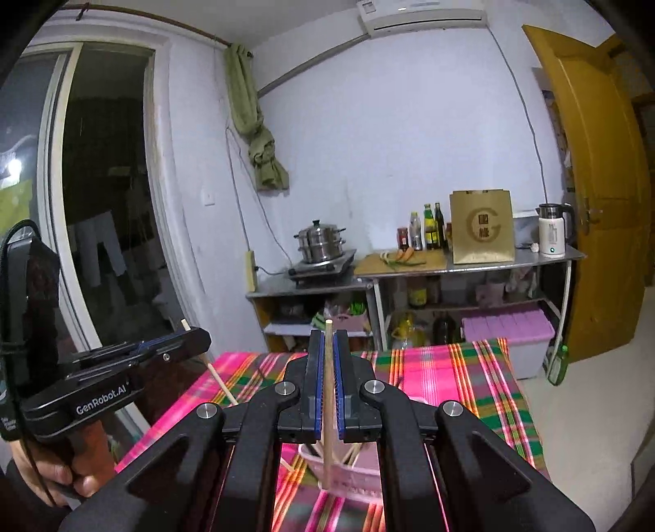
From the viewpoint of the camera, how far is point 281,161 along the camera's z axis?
1.59 metres

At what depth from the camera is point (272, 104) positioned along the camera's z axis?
1.46 m

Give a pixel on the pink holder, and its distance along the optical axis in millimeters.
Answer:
[356, 479], 224 millimeters

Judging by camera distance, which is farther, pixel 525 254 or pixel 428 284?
pixel 428 284

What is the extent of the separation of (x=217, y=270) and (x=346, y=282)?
668 mm

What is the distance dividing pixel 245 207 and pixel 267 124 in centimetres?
67.2

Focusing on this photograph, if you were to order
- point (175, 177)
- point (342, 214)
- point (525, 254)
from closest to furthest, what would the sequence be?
1. point (525, 254)
2. point (175, 177)
3. point (342, 214)

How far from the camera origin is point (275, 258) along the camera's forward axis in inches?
65.97

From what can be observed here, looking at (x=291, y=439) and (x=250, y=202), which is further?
(x=250, y=202)

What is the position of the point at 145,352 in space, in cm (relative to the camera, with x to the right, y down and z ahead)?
(-10.6, 4.6, 11.4)

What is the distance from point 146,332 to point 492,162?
3.83m

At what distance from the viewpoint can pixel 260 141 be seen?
57.23 inches

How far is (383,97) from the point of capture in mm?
1225

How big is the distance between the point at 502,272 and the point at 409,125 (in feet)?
3.33

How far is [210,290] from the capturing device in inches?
46.82

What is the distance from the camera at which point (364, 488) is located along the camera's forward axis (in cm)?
23.0

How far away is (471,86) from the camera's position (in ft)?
3.25

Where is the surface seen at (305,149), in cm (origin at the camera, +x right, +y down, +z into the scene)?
(-13.3, -82.2, 150.7)
